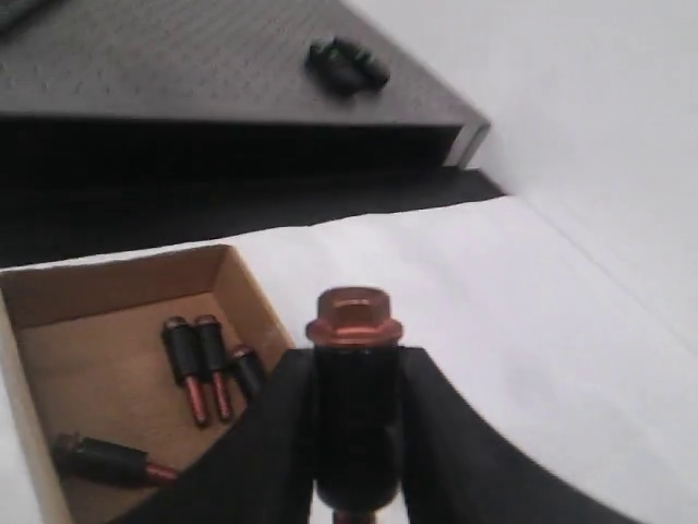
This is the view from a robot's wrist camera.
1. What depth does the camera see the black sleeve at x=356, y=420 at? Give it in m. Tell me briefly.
The range from the camera to the black sleeve at x=356, y=420 is 0.10 m.
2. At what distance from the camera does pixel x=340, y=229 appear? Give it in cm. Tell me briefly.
From the lens, pixel x=340, y=229 is about 47 cm away.
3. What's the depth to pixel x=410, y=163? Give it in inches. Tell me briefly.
The distance from the camera to pixel x=410, y=163 is 24 in.
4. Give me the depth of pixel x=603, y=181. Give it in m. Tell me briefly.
Seen from the camera, pixel x=603, y=181 lies at a depth of 0.65 m.
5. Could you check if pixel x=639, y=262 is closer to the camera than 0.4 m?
No.
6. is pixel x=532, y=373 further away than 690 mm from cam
No.
